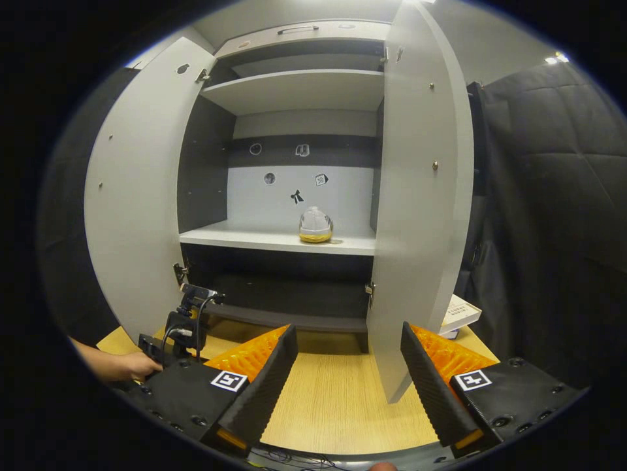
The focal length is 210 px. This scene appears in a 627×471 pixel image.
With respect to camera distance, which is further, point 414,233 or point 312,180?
point 312,180

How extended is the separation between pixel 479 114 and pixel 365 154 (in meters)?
0.84

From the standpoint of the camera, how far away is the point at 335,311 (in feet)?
1.52

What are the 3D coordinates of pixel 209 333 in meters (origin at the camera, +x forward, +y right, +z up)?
(0.483, -0.312, -0.308)

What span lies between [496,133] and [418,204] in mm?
980

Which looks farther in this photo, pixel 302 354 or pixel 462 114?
pixel 302 354

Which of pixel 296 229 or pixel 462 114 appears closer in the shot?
pixel 462 114

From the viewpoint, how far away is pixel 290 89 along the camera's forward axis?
1.418 ft

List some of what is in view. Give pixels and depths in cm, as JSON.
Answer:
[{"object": "cabinet", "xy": [296, 91], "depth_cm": 44.8}, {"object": "small domed jar", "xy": [315, 226], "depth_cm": 40.1}]

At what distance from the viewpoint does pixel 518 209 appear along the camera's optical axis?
53.6cm

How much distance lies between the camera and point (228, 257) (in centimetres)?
68.5

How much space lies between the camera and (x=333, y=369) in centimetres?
38.1

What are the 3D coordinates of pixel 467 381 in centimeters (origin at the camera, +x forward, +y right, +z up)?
(4.5, 5.7, -6.8)

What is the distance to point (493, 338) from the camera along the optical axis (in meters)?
0.62

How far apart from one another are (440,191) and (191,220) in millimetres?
564

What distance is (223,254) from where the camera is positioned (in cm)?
65.3

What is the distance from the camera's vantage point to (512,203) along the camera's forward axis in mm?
573

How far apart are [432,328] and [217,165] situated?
69.5 cm
